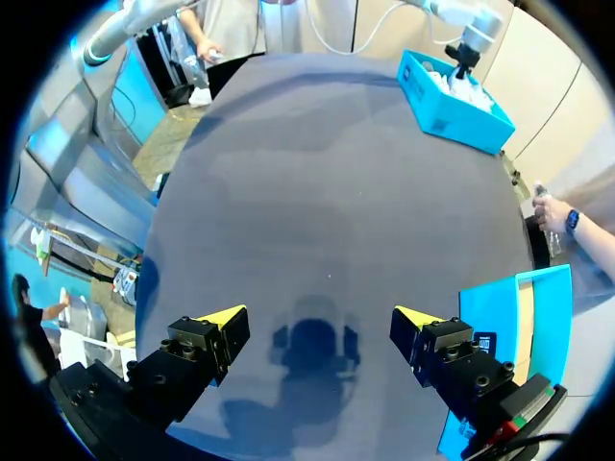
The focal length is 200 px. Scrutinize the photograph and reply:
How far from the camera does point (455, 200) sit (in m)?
0.371

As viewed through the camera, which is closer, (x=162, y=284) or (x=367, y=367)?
(x=367, y=367)

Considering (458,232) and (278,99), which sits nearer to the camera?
(458,232)

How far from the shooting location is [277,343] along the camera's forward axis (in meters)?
0.274

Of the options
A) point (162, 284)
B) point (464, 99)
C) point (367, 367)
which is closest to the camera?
point (367, 367)

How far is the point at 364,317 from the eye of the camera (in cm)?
29.1

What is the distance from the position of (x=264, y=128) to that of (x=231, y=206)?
22.3 cm

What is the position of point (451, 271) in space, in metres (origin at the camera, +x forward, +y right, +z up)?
(0.316, 0.241, -0.065)

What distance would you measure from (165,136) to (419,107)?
7.818ft

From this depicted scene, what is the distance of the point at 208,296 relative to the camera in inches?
11.62

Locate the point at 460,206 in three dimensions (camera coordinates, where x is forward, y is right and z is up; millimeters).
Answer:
(366, 307, 66)

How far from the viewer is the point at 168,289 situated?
0.293 meters

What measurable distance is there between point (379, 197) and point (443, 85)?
365 millimetres

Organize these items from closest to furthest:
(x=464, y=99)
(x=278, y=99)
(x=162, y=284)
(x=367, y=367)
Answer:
1. (x=367, y=367)
2. (x=162, y=284)
3. (x=464, y=99)
4. (x=278, y=99)

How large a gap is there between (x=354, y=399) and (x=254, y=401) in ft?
0.534

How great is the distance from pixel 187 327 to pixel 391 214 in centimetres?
35.0

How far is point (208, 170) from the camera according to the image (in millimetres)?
386

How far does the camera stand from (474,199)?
37.5 cm

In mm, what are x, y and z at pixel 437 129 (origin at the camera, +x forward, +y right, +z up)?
(421, 312, 287)

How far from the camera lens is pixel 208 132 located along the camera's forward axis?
43.5cm

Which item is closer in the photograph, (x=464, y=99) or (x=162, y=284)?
(x=162, y=284)

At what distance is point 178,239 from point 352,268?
335 mm

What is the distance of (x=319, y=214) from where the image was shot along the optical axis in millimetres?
350
